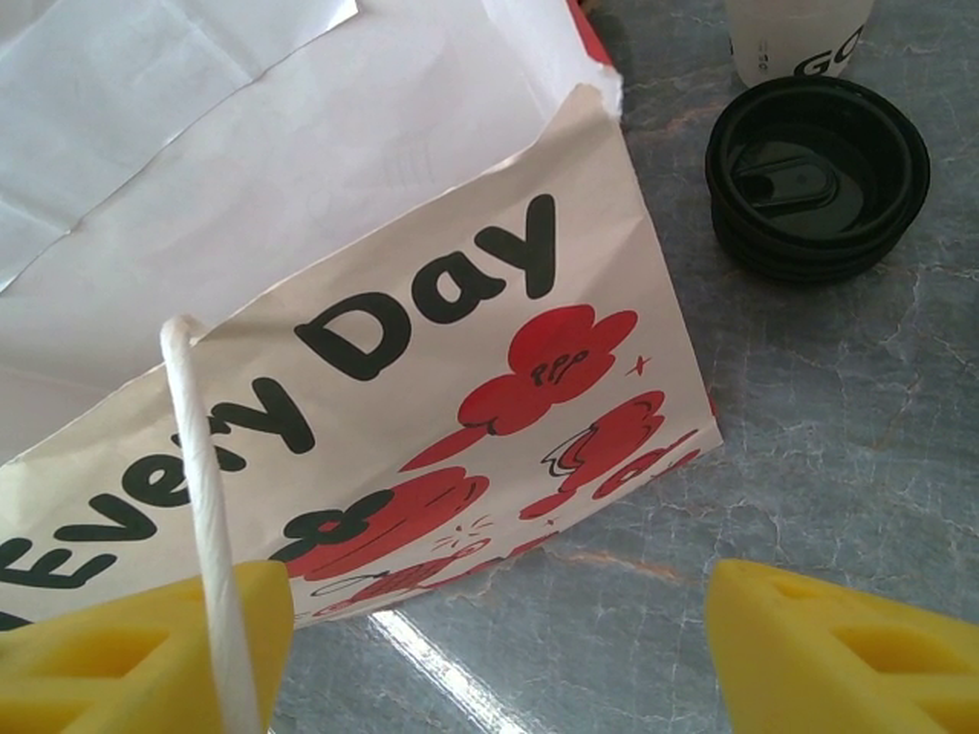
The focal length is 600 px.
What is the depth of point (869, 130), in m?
0.266
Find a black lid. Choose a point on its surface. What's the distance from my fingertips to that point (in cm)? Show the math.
Where the fingertips would meet: at (498, 586), depth ≈ 9.3 cm
Black lid: at (817, 167), depth ≈ 27.4 cm
Ahead = object depth − fingertip depth = 27.4 − 9.3 = 18.1 cm
Right of the fingertips ≈ 14.8 cm
Down from the fingertips ≈ -12.5 cm
Distance = √(ahead² + right² + down²) = √(18.1² + 14.8² + (-12.5)²) = 26.5 cm
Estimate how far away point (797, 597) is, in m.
0.076
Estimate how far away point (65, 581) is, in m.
0.115
